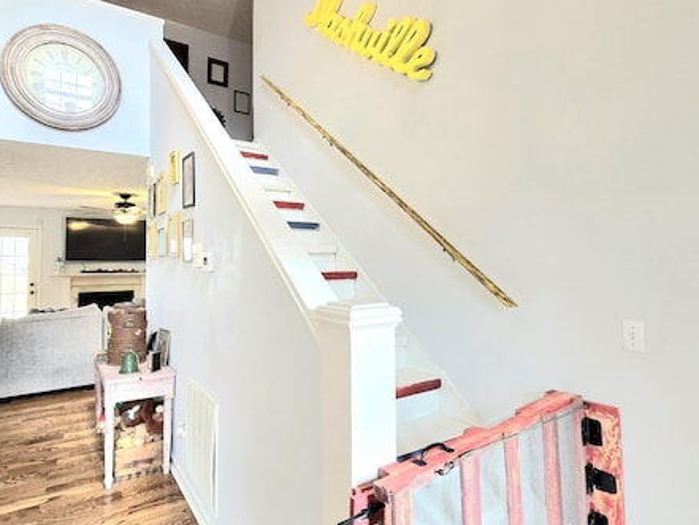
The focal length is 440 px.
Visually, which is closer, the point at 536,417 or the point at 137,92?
the point at 536,417

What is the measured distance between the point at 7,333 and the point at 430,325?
442 cm

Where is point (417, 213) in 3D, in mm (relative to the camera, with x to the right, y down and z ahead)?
(387, -287, 2526)

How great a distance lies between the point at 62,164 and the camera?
4.15 metres

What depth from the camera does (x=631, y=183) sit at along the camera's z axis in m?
1.63

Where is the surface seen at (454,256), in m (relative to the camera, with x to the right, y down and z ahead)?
(0.52, -0.04, 2.22)

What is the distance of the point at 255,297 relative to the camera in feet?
5.72

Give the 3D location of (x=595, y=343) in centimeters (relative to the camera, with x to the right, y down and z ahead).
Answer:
(95, 31, 174)

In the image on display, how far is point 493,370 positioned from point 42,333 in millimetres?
4663

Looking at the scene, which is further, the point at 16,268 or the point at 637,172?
the point at 16,268

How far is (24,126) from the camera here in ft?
11.2

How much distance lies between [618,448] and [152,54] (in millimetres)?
4292

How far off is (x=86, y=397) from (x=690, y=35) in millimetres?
5468

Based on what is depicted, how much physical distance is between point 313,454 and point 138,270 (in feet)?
26.9

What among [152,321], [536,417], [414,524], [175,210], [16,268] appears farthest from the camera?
[16,268]

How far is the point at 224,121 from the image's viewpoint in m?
6.22

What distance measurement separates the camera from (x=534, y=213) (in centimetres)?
193

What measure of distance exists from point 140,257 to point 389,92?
7.28 metres

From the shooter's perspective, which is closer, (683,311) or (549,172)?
(683,311)

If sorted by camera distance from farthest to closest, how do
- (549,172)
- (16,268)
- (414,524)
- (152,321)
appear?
(16,268) > (152,321) > (549,172) > (414,524)

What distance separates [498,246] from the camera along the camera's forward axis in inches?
81.7

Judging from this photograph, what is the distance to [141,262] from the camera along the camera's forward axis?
858 cm

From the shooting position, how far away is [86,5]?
12.1 ft
